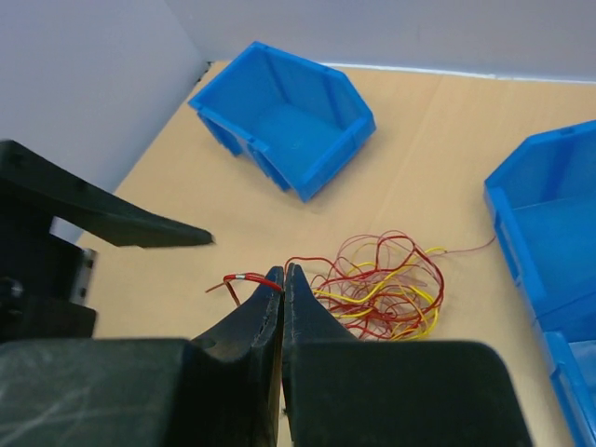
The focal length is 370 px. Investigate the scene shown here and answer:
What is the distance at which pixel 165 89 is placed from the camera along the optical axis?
78.9cm

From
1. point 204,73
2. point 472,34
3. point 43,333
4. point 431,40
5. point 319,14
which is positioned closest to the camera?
point 43,333

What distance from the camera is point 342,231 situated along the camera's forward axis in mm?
488

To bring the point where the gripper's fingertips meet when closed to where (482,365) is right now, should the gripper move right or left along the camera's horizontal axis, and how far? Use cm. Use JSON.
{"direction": "right", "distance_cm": 2.1}

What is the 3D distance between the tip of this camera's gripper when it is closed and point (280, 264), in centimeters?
34.7

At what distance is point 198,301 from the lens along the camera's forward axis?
1.673ft

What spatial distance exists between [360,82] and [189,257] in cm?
40.2

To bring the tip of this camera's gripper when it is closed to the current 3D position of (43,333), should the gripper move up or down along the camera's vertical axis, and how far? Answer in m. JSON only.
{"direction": "down", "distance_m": 0.041}

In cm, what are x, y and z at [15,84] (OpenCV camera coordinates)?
(-44.8, -22.4, 57.3)

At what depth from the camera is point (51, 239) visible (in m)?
0.220

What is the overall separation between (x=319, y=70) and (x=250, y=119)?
7.16 inches

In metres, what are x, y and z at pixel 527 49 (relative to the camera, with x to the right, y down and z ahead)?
(0.302, -0.234, 0.482)

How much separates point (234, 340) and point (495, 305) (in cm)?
37.8

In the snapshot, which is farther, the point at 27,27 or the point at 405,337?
the point at 27,27

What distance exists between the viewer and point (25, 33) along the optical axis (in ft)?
1.859

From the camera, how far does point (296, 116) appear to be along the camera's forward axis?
0.626 meters

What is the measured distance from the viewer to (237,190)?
59.1cm

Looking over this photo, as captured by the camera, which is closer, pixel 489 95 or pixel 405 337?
pixel 405 337

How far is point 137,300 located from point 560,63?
673 mm

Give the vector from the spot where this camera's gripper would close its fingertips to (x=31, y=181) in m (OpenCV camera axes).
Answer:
(-0.136, -0.043, 0.041)

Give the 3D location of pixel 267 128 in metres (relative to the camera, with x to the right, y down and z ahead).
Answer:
(-0.056, -0.168, 0.636)

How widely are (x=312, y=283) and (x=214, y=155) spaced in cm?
31.9

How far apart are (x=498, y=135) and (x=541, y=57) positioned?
120mm

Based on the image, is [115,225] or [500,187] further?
[500,187]

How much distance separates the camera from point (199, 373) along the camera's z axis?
3.6cm

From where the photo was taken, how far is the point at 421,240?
44.3 cm

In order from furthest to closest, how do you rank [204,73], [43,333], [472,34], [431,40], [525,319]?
[204,73], [431,40], [472,34], [525,319], [43,333]
